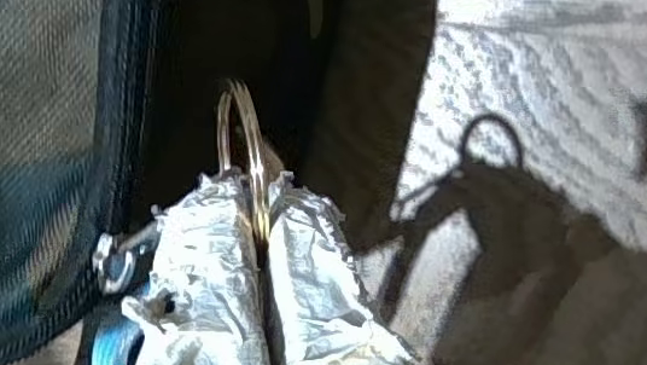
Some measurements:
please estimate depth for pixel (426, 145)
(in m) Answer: 0.296 m.
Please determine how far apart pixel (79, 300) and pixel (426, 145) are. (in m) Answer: 0.168 m.
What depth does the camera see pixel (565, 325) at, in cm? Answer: 28.8 cm.
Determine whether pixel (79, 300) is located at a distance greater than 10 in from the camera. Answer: Nope.
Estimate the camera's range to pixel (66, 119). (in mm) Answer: 148 mm.
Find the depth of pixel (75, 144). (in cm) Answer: 14.9 cm.
